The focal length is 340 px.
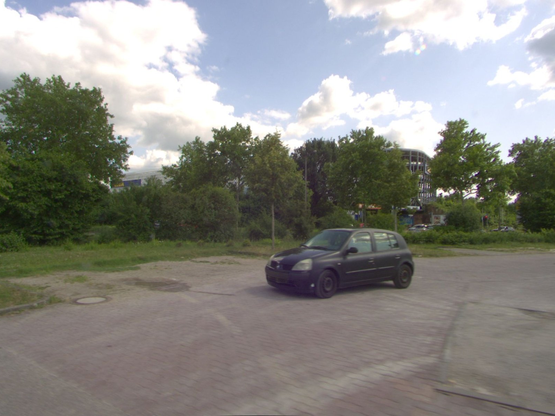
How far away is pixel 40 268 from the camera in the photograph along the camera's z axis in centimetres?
945

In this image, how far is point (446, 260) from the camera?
1623 centimetres

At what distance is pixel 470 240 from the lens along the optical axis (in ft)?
83.0

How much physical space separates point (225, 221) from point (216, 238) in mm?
1262

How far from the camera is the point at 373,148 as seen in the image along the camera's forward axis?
120 feet

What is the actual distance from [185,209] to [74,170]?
685cm

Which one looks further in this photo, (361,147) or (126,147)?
(361,147)

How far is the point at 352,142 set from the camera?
3599cm

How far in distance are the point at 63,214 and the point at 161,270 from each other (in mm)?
12517

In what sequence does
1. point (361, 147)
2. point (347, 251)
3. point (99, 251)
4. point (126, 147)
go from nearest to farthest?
point (347, 251), point (99, 251), point (126, 147), point (361, 147)

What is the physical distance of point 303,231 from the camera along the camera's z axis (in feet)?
85.2

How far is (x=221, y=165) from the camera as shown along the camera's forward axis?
2951cm

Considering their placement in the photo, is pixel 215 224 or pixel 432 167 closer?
pixel 215 224

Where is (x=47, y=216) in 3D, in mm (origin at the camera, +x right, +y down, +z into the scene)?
(-13116, 437, 18635)

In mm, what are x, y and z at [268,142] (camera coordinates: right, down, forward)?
(-484, -3319, 17933)

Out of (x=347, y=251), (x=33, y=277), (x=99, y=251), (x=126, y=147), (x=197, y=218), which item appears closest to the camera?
(x=347, y=251)

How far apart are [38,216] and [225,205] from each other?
37.2 feet

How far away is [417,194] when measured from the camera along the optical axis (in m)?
19.6

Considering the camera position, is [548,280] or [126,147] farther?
[126,147]

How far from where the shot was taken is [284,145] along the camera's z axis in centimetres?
1686

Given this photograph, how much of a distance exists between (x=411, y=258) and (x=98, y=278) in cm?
791

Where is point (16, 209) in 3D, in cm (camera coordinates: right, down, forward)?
(-1362, 5, 1702)

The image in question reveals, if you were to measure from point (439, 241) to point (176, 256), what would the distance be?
18.6 metres
